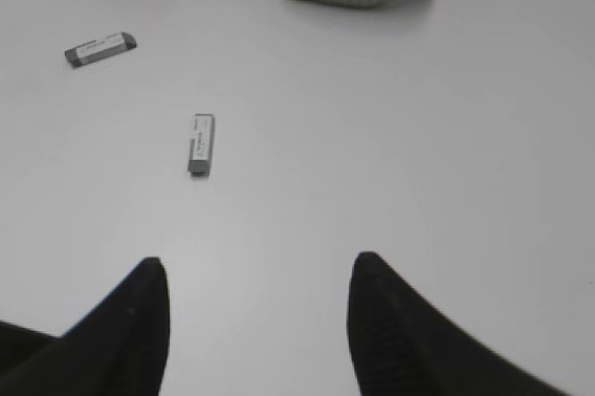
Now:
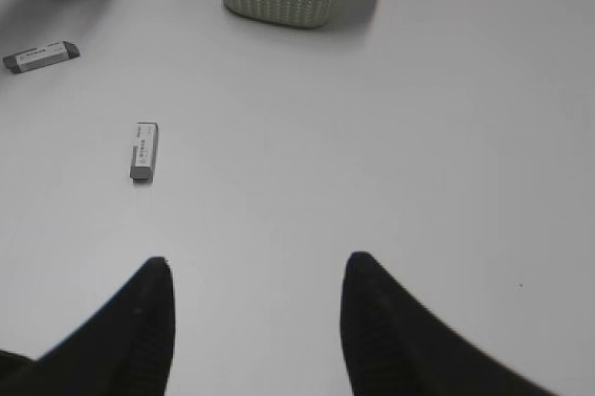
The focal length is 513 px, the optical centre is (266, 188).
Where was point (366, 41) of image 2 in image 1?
[429, 19]
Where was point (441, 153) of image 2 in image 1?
[510, 141]
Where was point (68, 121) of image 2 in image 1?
[128, 113]
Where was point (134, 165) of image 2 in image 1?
[192, 158]
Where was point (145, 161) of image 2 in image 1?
[202, 155]
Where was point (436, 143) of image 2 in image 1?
[505, 129]
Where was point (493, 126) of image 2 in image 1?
[569, 110]
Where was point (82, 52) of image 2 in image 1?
[139, 43]
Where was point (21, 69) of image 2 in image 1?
[82, 62]
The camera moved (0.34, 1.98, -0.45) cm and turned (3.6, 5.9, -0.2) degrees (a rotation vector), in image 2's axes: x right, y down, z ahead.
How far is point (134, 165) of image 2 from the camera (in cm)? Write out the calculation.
Match in image 1: (192, 158)
Lens distortion: small
With the camera's turn undone = (192, 158) rotated by (-3.6, -5.9, 0.2) degrees = (137, 190)
Disparity in y = 190 − 165 = 25 px
Pixels from centre = 190 − 188 = 2 px
Depth = (focal length × move down − pixels from centre × move ahead) / disparity = (513 × 1.98 − 2 × (-0.45)) / 25 = (1015.74 − (-0.9)) / 25 = 1016.64 / 25 = 40.7 cm
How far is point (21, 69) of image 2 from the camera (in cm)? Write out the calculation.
Match in image 1: (82, 62)
Lens distortion: small
With the camera's turn undone = (82, 62) rotated by (-3.6, -5.9, 0.2) degrees = (23, 90)
Disparity in y = 90 − 69 = 21 px
Pixels from centre = 90 − 188 = -98 px
Depth = (focal length × move down − pixels from centre × move ahead) / disparity = (513 × 1.98 − (-98) × (-0.45)) / 21 = (1015.74 − 44.1) / 21 = 971.64 / 21 = 46.3 cm
